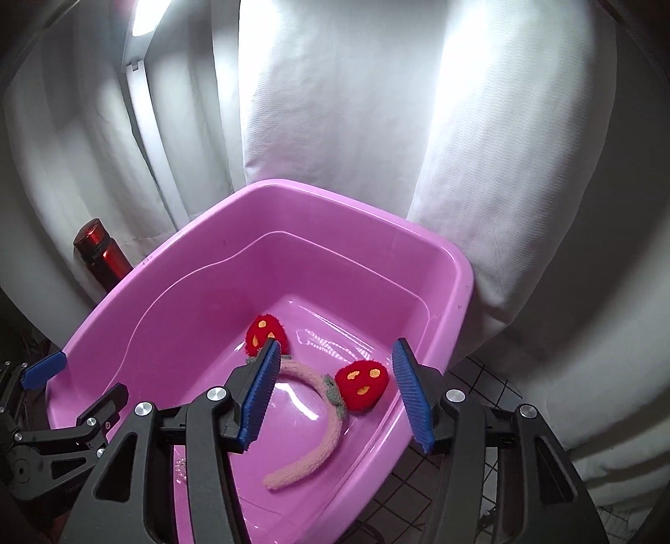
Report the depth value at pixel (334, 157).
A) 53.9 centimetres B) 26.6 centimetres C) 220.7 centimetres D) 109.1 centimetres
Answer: B
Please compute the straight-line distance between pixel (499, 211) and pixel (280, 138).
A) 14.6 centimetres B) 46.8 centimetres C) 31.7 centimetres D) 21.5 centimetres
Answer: D
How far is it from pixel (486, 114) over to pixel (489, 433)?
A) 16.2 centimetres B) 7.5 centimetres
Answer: A
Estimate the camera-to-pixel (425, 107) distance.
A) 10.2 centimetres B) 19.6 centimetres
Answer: B
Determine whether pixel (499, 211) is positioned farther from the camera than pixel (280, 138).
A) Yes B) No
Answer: B
